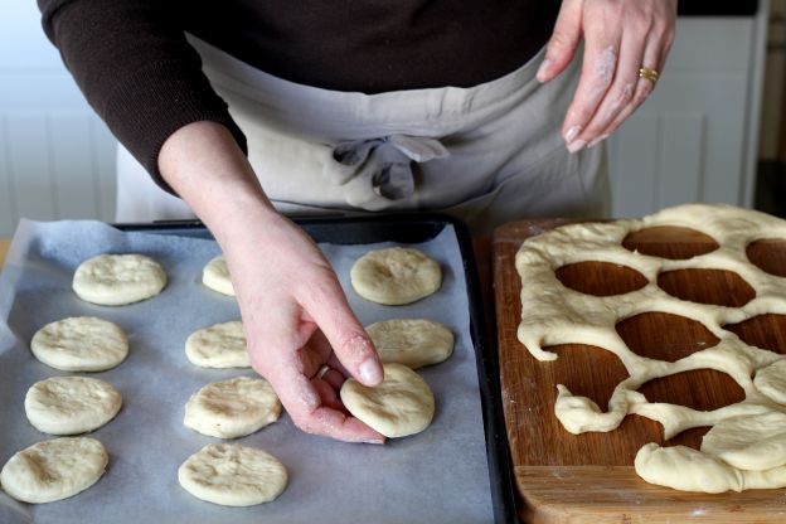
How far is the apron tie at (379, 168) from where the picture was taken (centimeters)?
146 centimetres
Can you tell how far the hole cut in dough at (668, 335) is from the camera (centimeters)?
129 centimetres
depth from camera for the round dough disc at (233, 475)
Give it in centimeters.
118 centimetres
